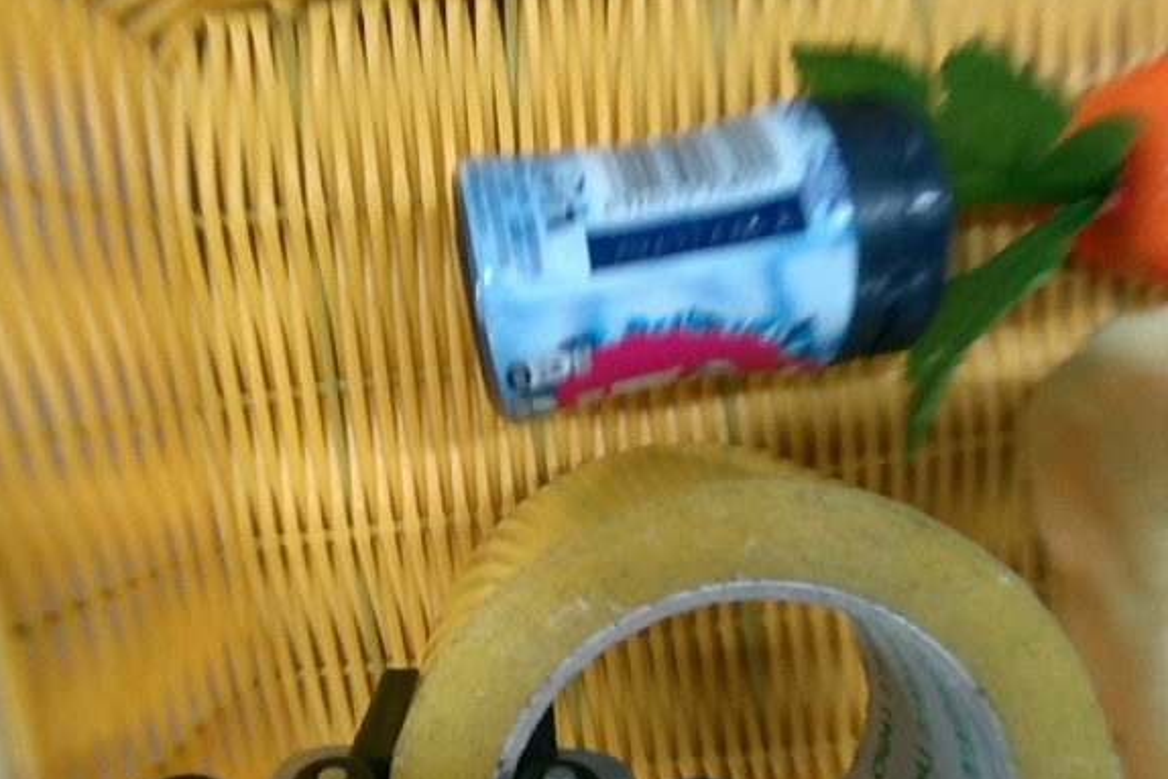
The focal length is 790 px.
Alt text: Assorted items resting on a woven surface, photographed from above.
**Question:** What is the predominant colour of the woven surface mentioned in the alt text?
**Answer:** Yellow

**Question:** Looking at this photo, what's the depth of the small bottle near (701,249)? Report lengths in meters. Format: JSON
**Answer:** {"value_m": 0.123}

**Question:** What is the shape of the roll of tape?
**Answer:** A round, hollow ring

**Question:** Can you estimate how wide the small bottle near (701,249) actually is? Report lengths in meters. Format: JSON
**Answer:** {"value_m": 0.040}

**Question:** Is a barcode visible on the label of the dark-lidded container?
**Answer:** Yes, a barcode is visible on the label.

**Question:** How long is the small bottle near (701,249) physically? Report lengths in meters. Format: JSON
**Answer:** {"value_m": 0.079}

